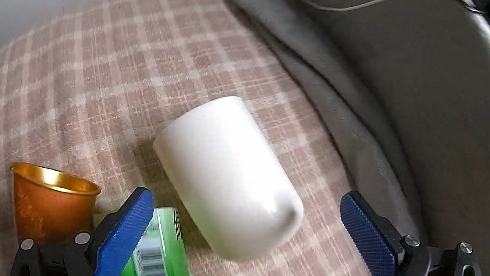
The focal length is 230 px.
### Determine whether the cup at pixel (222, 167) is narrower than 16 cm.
Yes

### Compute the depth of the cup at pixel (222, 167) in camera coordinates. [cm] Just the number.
12

